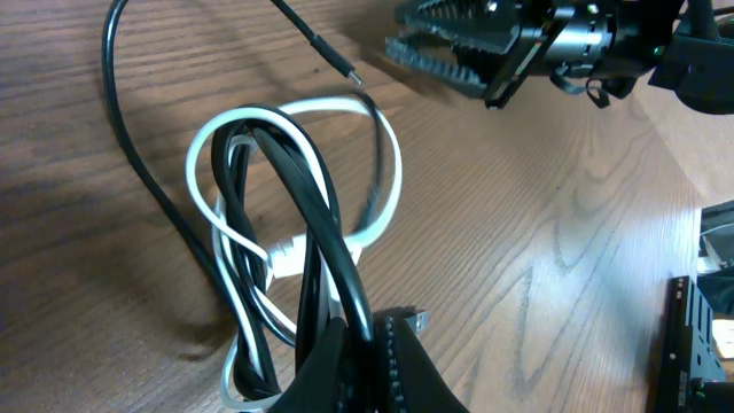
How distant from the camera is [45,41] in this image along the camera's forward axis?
0.177 meters

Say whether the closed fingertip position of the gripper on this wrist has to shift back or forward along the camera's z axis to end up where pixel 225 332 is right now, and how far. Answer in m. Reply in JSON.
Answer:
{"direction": "forward", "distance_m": 0.083}

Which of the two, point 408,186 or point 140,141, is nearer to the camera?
point 140,141

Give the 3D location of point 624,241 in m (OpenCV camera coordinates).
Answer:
(0.329, 0.044, 0.477)

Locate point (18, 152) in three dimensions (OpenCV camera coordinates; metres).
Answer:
(-0.149, -0.023, 0.157)

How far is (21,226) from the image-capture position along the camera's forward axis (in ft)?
0.489

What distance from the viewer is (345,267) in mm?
86

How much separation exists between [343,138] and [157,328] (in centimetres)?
16.3

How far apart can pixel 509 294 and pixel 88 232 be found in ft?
0.943

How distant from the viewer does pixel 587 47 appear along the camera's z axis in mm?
258

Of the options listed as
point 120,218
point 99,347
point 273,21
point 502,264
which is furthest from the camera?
point 502,264

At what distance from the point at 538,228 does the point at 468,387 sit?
0.186m

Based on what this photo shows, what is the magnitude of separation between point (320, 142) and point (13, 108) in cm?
15.2

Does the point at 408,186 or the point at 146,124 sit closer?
the point at 146,124

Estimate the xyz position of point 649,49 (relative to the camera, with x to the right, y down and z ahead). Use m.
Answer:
(0.198, -0.111, 0.261)

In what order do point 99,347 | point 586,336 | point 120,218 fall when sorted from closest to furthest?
point 99,347 → point 120,218 → point 586,336

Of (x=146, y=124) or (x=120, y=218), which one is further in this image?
(x=146, y=124)

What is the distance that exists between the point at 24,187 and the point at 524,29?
0.907 feet

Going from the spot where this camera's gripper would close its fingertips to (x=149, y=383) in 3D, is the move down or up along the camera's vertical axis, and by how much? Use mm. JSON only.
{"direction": "down", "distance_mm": 40}

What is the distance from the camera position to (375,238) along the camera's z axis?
24.9 centimetres

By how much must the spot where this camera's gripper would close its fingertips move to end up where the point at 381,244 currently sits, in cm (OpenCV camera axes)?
(0.9, -0.8, 15.5)

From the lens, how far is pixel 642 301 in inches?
17.61

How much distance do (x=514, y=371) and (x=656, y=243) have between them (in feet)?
1.351

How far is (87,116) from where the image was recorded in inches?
6.93

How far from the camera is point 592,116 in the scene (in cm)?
57.0

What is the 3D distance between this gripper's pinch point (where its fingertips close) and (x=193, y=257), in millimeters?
121

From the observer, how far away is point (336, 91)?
27.7 centimetres
